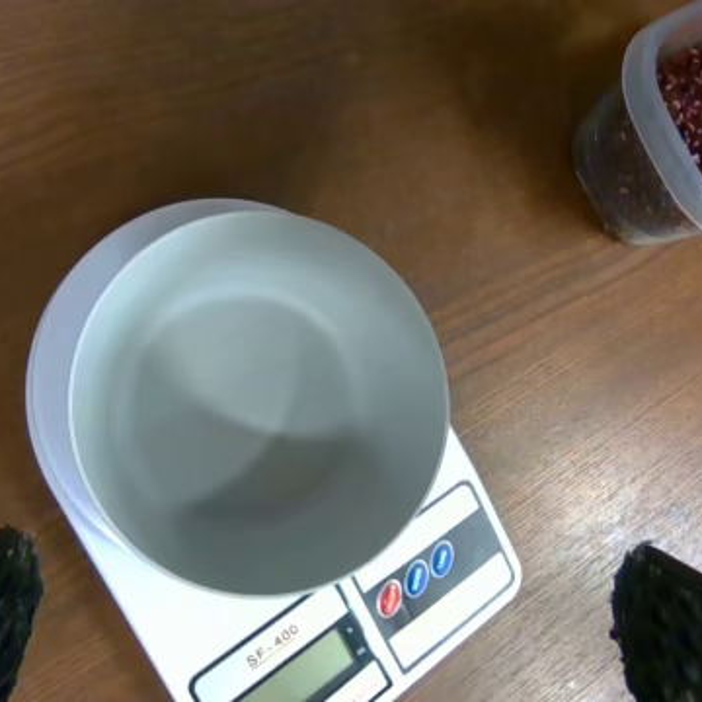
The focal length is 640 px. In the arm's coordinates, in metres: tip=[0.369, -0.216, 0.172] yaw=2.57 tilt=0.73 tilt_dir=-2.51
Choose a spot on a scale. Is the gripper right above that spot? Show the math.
Scale: pixel (340, 644)
Spot straight below the gripper: (219, 526)
Error right in the image ≈ 0.055 m
Error up in the image ≈ -0.048 m
Image right, in the arm's axes = (cos(yaw), sin(yaw)) = (cos(2.57), sin(2.57)) = (-0.841, 0.541)
Image up, in the arm's axes = (-sin(yaw), cos(yaw)) = (-0.541, -0.841)
Move = error right · image right + error up · image up = 0.055 · (-0.841, 0.541) + (-0.048) · (-0.541, -0.841) = (-0.020, 0.070) m
Goal = tip + move = (0.369, -0.216) + (-0.020, 0.070) = (0.349, -0.146) m
Length of the move = √((-0.020)² + 0.070²) = 0.073 m
Lined up (within 0.02 m)? 0.073 ≥ 0.02, so no
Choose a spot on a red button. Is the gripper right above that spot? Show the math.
Red button: pixel (390, 591)
Spot straight below the gripper: (219, 526)
Error right in the image ≈ 0.077 m
Error up in the image ≈ -0.029 m
Image right, in the arm's axes = (cos(yaw), sin(yaw)) = (cos(2.57), sin(2.57)) = (-0.841, 0.541)
Image up, in the arm's axes = (-sin(yaw), cos(yaw)) = (-0.541, -0.841)
Move = error right · image right + error up · image up = 0.077 · (-0.841, 0.541) + (-0.029) · (-0.541, -0.841) = (-0.049, 0.066) m
Goal = tip + move = (0.369, -0.216) + (-0.049, 0.066) = (0.320, -0.150) m
Length of the move = √((-0.049)² + 0.066²) = 0.082 m
Lined up (within 0.02 m)? 0.082 ≥ 0.02, so no
